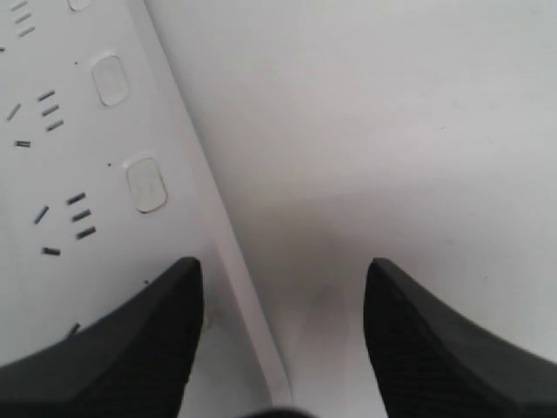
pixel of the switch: (145, 185)
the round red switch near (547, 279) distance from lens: Not in view.
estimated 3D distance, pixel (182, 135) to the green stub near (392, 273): No green stub in this image.
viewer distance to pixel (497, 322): 13.8 cm.
